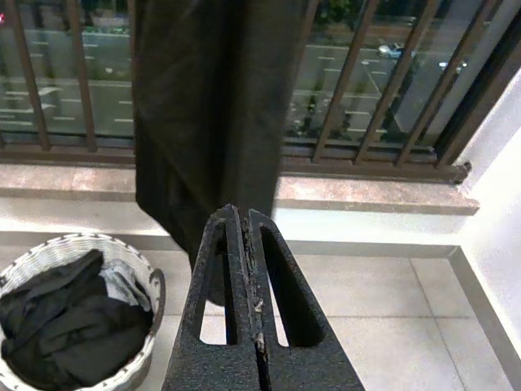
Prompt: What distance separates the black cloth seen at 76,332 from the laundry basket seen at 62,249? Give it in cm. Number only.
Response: 21.3

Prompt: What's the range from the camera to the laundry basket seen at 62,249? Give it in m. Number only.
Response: 0.961

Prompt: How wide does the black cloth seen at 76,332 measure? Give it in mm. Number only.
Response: 250

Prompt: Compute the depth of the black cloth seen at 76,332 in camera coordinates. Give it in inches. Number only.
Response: 33.0

